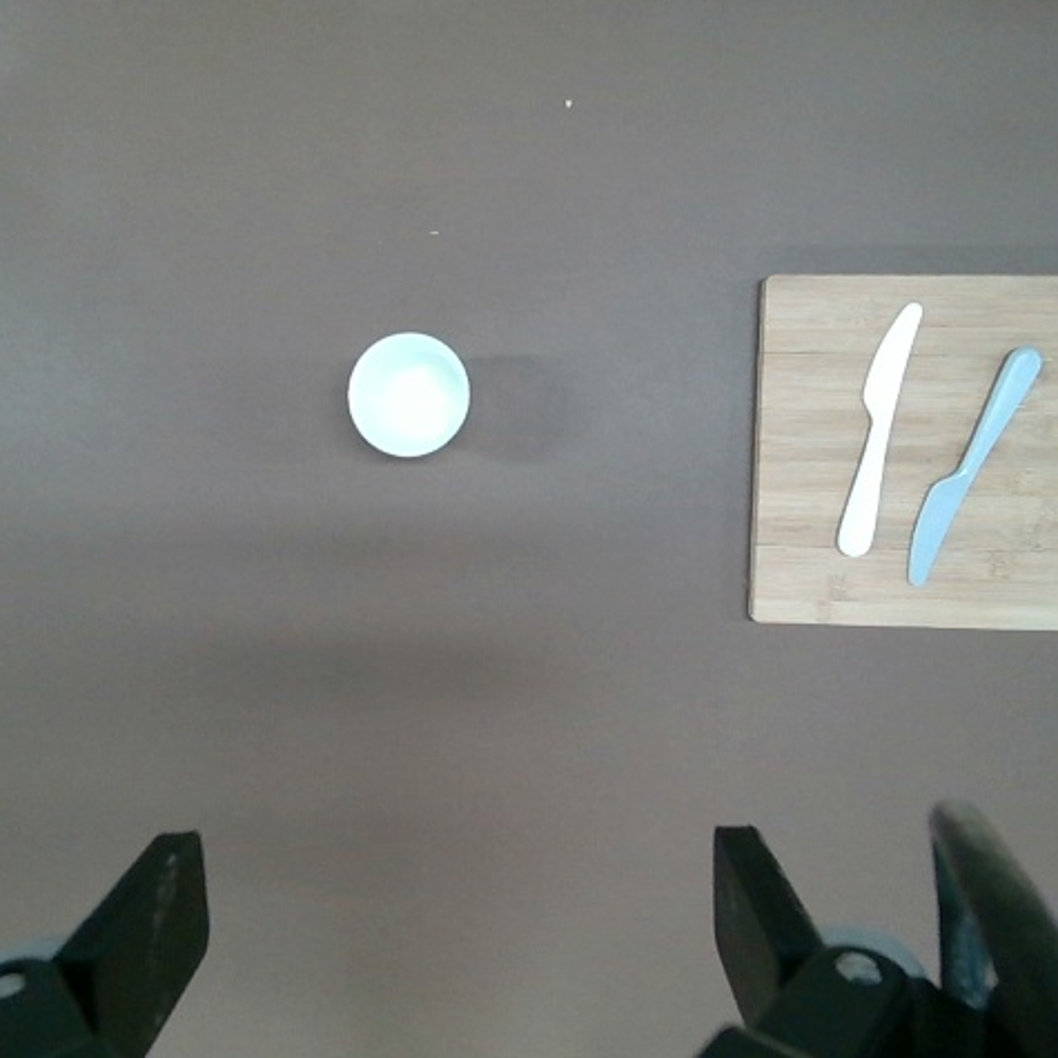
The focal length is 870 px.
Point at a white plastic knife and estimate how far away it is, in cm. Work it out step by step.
Pixel: (889, 368)
Edges: (848, 555), (902, 307)
Apparent size = √((902 - 848)² + (555 - 307)²) = 254 px
Physical size ≈ 16.9 cm
Distance = focal length × physical size / apparent size = 870 × 16.9 / 254 = 57.9 cm
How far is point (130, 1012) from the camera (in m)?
0.120
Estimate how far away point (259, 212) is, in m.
0.611
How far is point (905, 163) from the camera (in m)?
0.574
